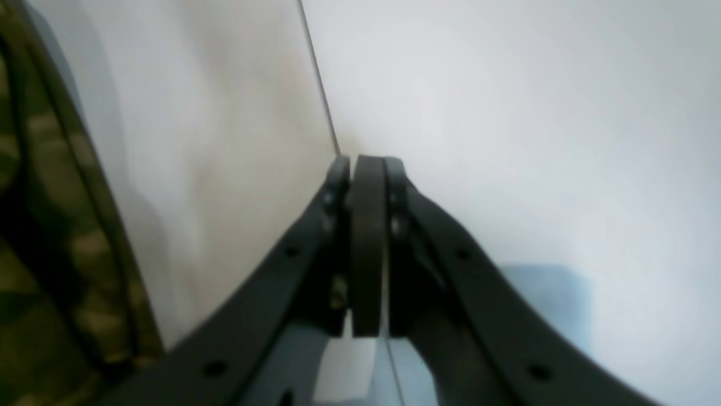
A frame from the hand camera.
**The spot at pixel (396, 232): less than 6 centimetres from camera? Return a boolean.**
False

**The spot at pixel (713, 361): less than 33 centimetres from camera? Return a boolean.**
True

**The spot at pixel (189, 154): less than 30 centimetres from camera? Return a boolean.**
True

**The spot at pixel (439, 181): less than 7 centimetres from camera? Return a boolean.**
False

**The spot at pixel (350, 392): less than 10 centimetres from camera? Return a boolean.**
False

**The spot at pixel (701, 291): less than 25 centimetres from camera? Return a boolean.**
True

